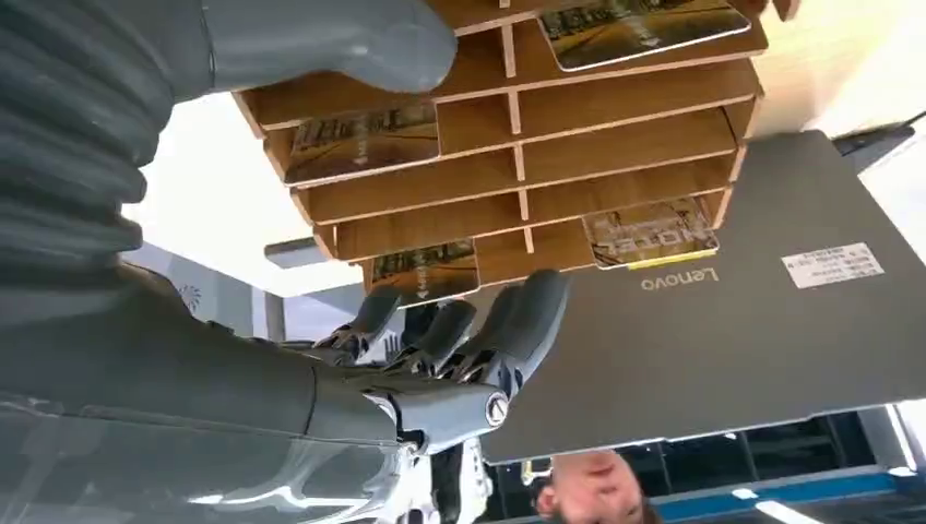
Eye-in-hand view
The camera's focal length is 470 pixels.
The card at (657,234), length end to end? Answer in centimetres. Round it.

5 cm

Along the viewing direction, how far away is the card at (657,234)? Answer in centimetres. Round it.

22 cm

